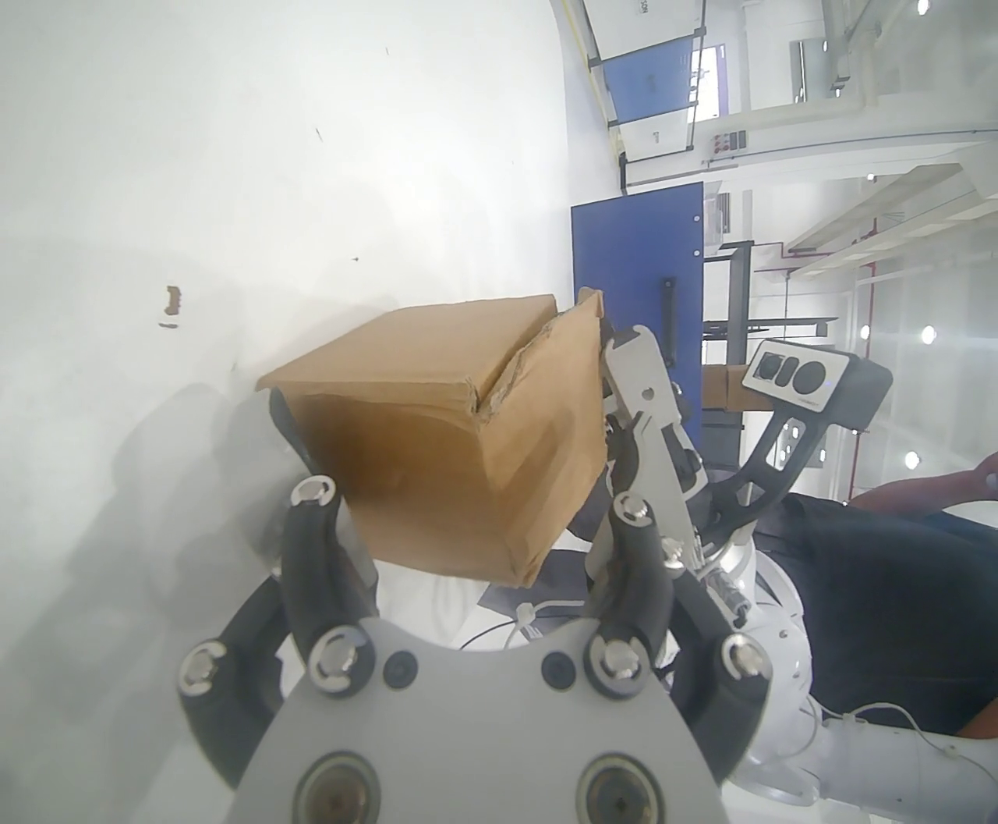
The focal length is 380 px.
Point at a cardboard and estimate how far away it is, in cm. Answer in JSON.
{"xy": [726, 393], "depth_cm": 71.4}
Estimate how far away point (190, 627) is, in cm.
10.3
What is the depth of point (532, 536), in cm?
11.7
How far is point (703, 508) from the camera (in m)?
0.21
